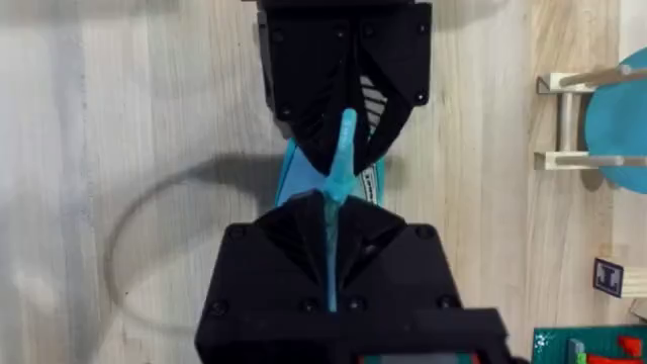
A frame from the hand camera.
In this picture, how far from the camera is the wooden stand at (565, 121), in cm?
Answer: The camera is 32.9 cm from the wooden stand at (565, 121).
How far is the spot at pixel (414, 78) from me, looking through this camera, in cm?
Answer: Roughly 19.8 cm from the viewpoint.
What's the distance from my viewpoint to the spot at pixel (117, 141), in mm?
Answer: Close to 280 mm.
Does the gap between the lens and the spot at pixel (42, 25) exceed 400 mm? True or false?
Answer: false
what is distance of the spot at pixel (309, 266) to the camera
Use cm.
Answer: 15.3 cm or so.
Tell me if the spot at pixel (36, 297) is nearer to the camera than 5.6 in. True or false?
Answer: false
